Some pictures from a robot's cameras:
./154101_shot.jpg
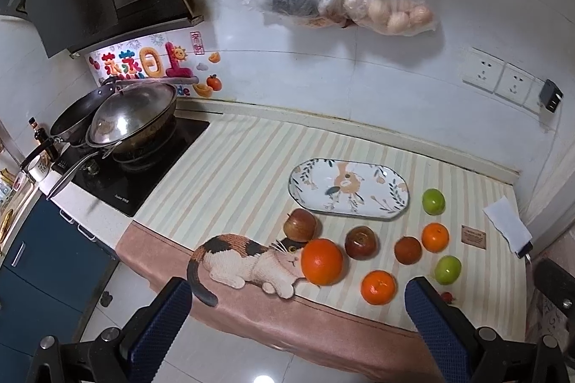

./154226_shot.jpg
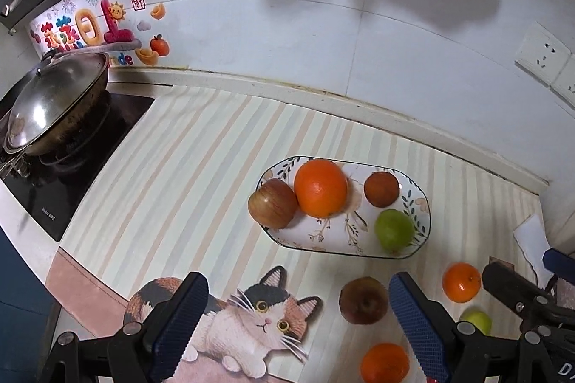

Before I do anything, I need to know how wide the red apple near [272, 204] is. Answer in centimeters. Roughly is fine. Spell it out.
six centimetres
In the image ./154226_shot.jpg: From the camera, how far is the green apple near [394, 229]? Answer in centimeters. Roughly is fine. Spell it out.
thirty-four centimetres
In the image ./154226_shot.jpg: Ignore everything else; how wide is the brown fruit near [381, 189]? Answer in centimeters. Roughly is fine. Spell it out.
five centimetres
